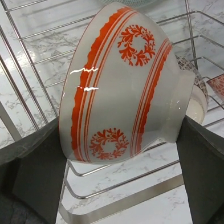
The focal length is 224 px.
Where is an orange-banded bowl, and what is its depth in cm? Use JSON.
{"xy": [126, 81], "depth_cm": 11.1}
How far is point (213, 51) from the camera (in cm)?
32.7
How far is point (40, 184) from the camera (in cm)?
9.4
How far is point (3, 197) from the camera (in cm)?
6.6
